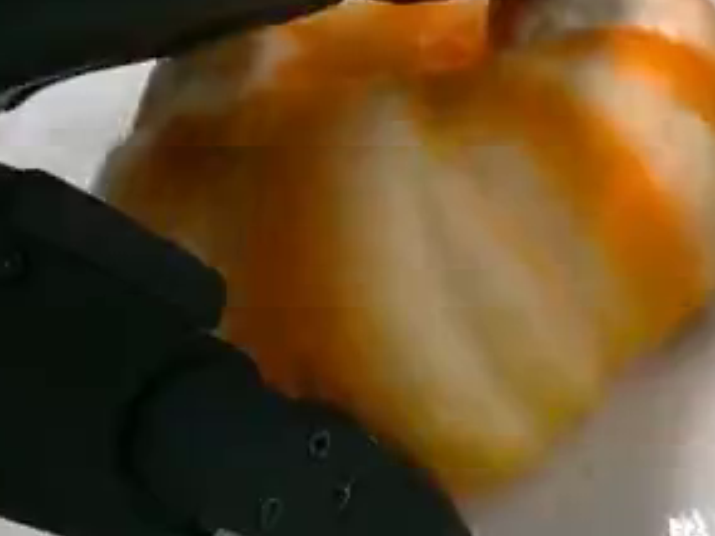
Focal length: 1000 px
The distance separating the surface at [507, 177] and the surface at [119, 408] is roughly 62 mm.
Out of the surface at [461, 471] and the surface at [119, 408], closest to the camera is the surface at [119, 408].
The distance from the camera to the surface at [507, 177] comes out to 132 mm.
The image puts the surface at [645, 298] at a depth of 138 mm.
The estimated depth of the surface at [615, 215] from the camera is 134 mm.
